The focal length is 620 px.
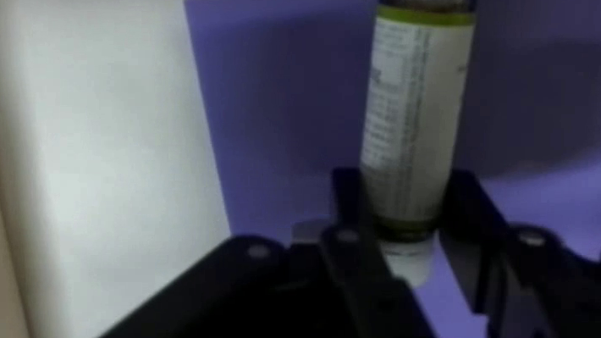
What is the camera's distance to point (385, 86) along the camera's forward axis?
5.92 inches

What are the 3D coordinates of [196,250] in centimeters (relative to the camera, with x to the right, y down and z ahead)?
(-3.1, 2.4, 18.6)

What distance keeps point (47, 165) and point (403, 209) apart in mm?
99

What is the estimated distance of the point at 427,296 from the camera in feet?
0.659

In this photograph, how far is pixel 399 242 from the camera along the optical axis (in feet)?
0.531

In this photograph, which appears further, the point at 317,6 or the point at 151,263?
the point at 151,263

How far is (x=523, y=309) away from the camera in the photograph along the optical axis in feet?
0.356

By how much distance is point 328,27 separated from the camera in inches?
6.52

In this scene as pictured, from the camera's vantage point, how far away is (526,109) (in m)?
0.178

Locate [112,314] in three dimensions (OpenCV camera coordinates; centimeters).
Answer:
(-5.8, 4.4, 19.2)

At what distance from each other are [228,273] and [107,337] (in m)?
0.025

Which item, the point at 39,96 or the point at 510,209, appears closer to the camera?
the point at 39,96

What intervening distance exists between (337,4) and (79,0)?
0.067 metres

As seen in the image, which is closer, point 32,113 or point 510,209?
point 32,113

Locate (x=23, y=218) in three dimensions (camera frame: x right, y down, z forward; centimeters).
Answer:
(-8.0, 1.4, 17.8)

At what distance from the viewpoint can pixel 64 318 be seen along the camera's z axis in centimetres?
19.1

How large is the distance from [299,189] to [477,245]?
59 mm

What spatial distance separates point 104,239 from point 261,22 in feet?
0.257

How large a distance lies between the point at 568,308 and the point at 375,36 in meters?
0.080

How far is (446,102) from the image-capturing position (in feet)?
0.490

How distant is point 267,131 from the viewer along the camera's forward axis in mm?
175
